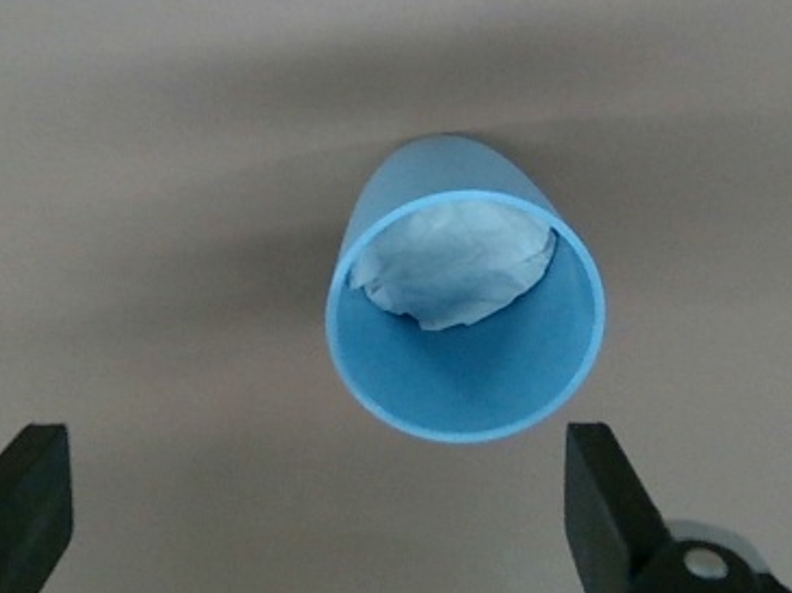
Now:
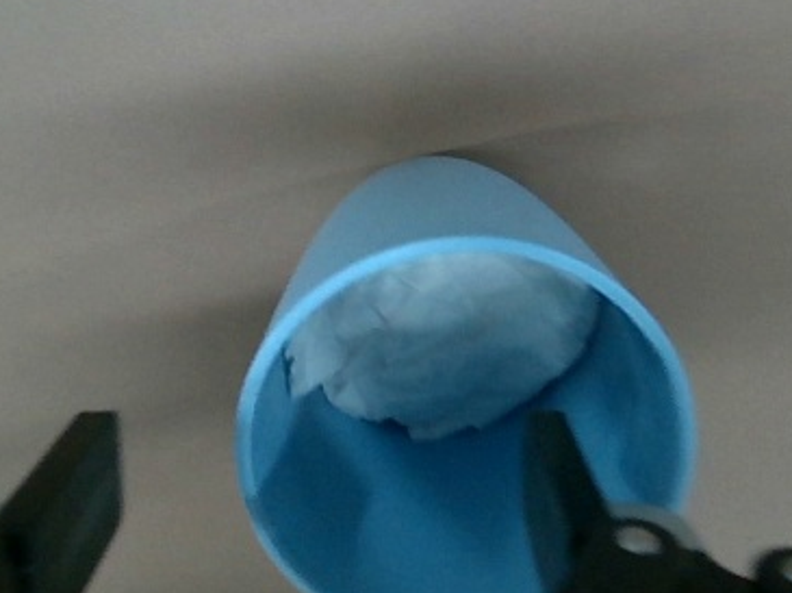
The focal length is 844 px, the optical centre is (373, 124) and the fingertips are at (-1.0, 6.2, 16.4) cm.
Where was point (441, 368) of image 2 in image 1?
[445, 280]
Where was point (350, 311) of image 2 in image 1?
[388, 237]
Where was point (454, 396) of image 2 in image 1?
[452, 301]
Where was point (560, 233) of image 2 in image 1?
[535, 191]
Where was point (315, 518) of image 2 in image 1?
[363, 367]
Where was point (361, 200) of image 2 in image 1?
[399, 163]
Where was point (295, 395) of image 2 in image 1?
[349, 290]
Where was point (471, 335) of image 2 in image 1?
[468, 259]
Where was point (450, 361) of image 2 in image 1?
[452, 276]
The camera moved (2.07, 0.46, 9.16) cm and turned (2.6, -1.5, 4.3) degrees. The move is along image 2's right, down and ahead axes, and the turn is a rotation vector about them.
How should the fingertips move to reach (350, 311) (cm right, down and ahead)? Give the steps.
In image 1: (388, 237)
Lens distortion: small
Without the rotation = (388, 237) rotated by (-2.6, 1.5, -4.3) degrees = (420, 274)
Shift in x = 420 - 350 = 70 px
Pixels from centre = 420 - 373 = 47 px
Depth = (focal length * move right - pixels from centre * move ahead) / shift = (844 * 2.07 - 47 * 9.16) / 70 = (1747.08 - 430.52) / 70 = 1316.56 / 70 = 18.8 cm
Right of the camera = (x - centre x) * depth / focal length = (350 - 373) * 18.8 / 844 = -0.5 cm
Down from the camera = (y - centre y) * depth / focal length = (311 - 124) * 18.8 / 844 = 4.2 cm
From the fingertips = (right, down, depth) - fingertips = (-0.5, 4.2, 18.8) - (-1.0, 6.2, 16.4) = (0.5, -2.0, 2.4) cm
Between the fingers? no
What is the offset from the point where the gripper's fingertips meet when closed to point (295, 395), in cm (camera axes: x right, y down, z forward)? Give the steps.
In image 1: (349, 290)
Lens distortion: small
Without the rotation = (349, 290) rotated by (-2.6, 1.5, -4.3) degrees = (385, 331)
Shift in x = 385 - 295 = 90 px
Pixels from centre = 385 - 373 = 12 px
Depth = (focal length * move right - pixels from centre * move ahead) / shift = (844 * 2.07 - 12 * 9.16) / 90 = (1747.08 - 109.92) / 90 = 1637.16 / 90 = 18.2 cm
Right of the camera = (x - centre x) * depth / focal length = (295 - 373) * 18.2 / 844 = -1.7 cm
Down from the camera = (y - centre y) * depth / focal length = (395 - 124) * 18.2 / 844 = 5.8 cm
From the fingertips = (right, down, depth) - fingertips = (-1.7, 5.8, 18.2) - (-1.0, 6.2, 16.4) = (-0.7, -0.4, 1.8) cm
Between the fingers? no
